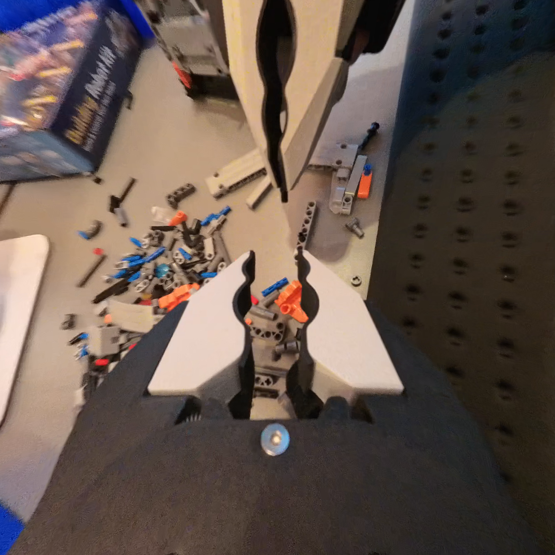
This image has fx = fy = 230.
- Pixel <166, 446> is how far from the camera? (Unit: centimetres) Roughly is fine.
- Approximately 5cm.
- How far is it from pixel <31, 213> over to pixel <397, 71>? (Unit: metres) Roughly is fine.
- Approximately 0.47m.
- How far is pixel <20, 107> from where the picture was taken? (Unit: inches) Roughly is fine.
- Approximately 11in.
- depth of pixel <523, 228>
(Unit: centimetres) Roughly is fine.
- Approximately 14cm.
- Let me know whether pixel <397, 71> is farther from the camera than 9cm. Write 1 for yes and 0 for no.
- 1
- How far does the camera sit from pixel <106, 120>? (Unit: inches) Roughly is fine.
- Approximately 12in.
